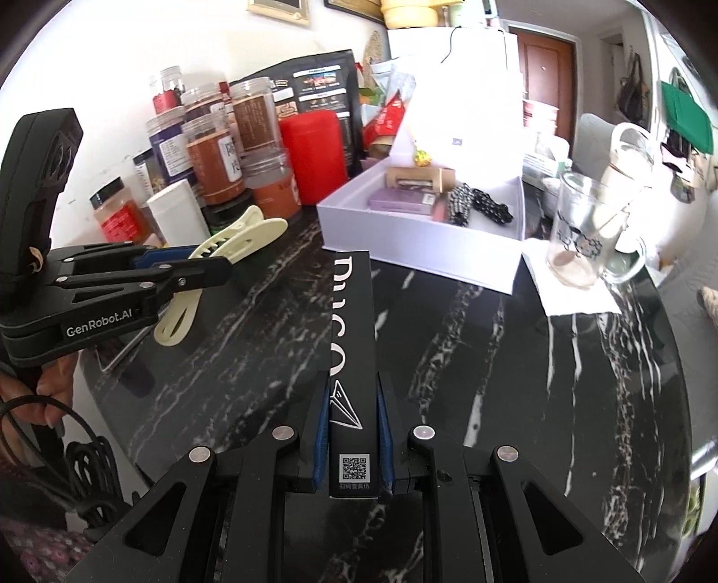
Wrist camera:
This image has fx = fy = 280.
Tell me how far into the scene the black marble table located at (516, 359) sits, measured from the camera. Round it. About 8 inches
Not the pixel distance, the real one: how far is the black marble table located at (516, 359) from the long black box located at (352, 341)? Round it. About 6 inches
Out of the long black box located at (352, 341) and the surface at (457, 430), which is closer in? The long black box located at (352, 341)
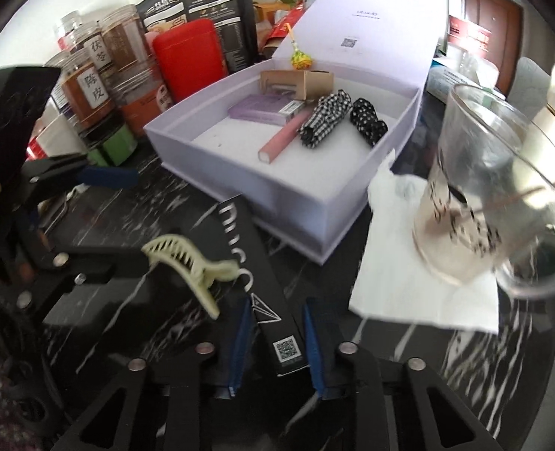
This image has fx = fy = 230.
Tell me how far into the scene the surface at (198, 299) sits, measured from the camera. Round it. About 6 inches
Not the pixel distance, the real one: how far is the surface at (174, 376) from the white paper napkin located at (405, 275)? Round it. About 6 inches
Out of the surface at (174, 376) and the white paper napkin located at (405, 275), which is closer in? The surface at (174, 376)
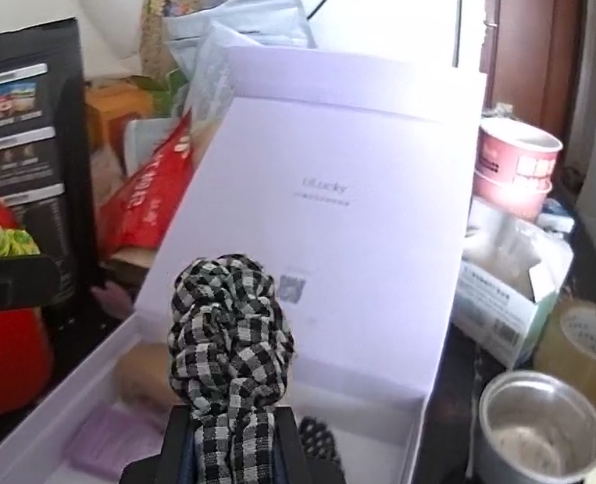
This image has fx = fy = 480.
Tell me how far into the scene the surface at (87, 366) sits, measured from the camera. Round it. About 11 inches
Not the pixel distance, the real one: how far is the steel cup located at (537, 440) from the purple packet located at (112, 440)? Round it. About 12 inches
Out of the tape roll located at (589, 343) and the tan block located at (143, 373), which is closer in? The tan block
